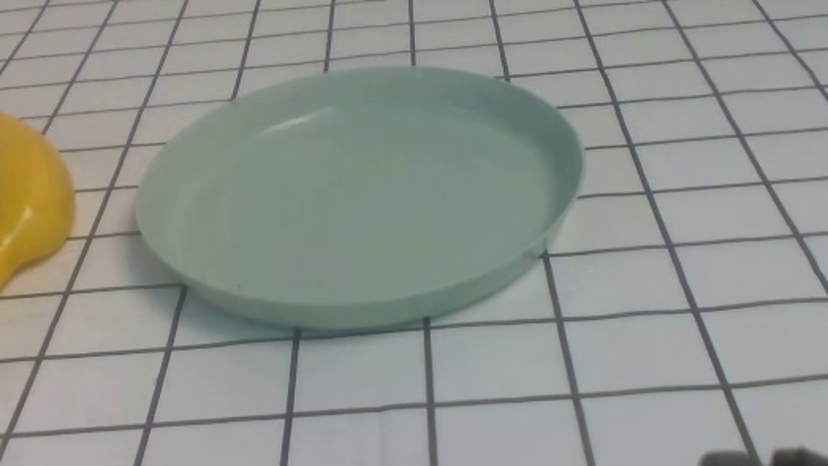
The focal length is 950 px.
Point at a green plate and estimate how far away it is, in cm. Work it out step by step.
Pixel: (358, 194)
Opposite edges: (138, 198), (573, 198)
Size in pixels = 573 - 138 = 435 px
Actual size: about 18.1 cm
Distance = focal length * actual size / size in pixels = 950 * 18.1 / 435 = 39.5 cm
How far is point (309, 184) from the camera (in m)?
0.425
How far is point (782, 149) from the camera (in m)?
0.436
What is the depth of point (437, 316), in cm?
35.3
